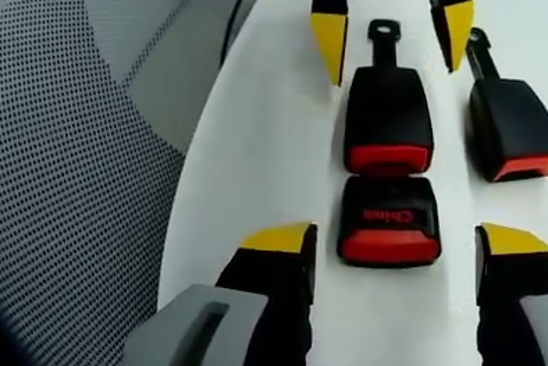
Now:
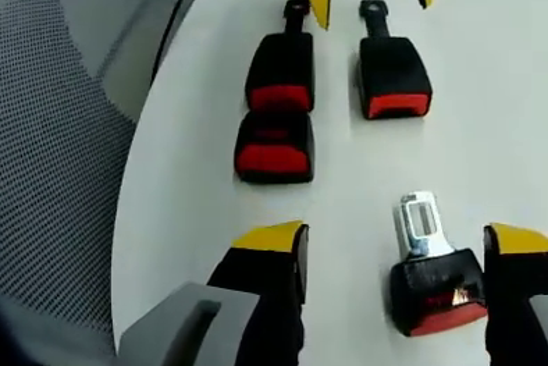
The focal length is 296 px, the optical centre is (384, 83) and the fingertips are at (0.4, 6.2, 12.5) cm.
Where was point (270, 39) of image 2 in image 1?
[361, 73]
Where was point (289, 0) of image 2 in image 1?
[374, 21]
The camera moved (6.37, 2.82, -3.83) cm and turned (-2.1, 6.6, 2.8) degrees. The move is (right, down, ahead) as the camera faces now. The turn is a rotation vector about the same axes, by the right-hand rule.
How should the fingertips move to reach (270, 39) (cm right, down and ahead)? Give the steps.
Match in image 1: (361, 73)
Lens distortion: too large to triangulate
Depth ≈ 22.6 cm
Right of the camera ≈ -9.3 cm
Down from the camera ≈ -3.6 cm
From the fingertips = (right, down, depth) - fingertips = (-9.3, -3.6, 22.6) - (0.4, 6.2, 12.5) = (-9.7, -9.8, 10.1) cm
Between the fingers? no
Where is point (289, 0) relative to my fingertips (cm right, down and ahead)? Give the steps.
Match in image 1: (374, 21)
Lens distortion: too large to triangulate
Depth ≈ 30.1 cm
Right of the camera ≈ -10.3 cm
Down from the camera ≈ -9.0 cm
From the fingertips = (right, down, depth) - fingertips = (-10.3, -9.0, 30.1) - (0.4, 6.2, 12.5) = (-10.7, -15.2, 17.6) cm
Between the fingers? no
